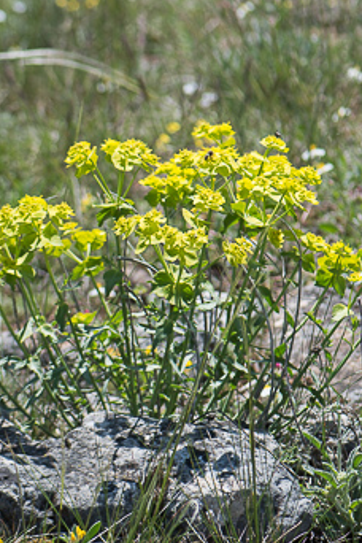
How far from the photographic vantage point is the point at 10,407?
2.96 metres

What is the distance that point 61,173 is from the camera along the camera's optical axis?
456 cm

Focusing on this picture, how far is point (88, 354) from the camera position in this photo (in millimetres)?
2638

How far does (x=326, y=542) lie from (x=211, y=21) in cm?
421

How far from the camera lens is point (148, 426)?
261cm

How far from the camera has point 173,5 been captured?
6234mm

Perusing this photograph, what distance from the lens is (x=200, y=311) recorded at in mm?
2819

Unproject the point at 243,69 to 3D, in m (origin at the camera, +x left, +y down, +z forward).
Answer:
(-0.34, -1.09, 4.86)

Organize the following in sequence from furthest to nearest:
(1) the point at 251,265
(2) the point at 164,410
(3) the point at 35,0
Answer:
(3) the point at 35,0
(2) the point at 164,410
(1) the point at 251,265

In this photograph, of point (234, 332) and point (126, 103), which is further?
point (126, 103)

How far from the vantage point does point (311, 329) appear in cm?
320

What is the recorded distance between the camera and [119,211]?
2.56 meters

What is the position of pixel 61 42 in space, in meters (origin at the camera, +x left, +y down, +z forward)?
(0.79, -1.50, 5.93)

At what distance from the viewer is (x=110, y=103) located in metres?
5.13

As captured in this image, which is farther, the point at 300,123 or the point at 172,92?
the point at 172,92

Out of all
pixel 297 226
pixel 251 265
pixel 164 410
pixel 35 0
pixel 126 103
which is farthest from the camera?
pixel 35 0

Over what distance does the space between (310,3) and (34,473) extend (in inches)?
141

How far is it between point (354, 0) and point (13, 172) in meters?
2.46

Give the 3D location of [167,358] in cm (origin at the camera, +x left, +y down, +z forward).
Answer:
(4, 25, 257)

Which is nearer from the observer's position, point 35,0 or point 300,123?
point 300,123

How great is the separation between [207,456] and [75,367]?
0.58 metres

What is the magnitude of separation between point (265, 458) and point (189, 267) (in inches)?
23.4

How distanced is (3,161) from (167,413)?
2.67 meters
